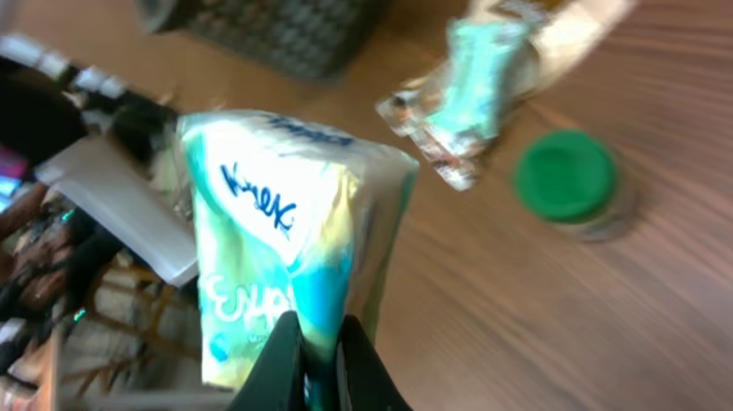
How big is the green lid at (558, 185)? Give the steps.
Physical span ≈ 6.2 cm
Edges: (533, 211), (600, 144)
Apparent span = sqrt((600 - 533)^2 + (211 - 144)^2) = 95 px
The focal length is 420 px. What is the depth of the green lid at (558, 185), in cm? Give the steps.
Distance from the camera = focal length * physical span / apparent span = 420 * 6.2 / 95 = 27.4 cm
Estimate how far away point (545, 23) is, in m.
0.40
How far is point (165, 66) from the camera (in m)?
0.90
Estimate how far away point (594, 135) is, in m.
0.36
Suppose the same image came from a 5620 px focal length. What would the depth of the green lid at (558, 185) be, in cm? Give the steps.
Distance from the camera = focal length * physical span / apparent span = 5620 * 6.2 / 95 = 366.8 cm
